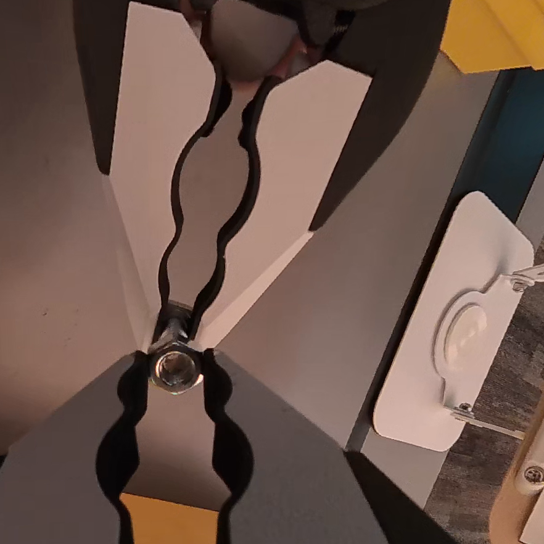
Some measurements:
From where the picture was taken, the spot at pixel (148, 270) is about 156 mm away.
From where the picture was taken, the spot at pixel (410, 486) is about 517 mm away.
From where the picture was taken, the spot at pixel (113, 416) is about 96 mm away.
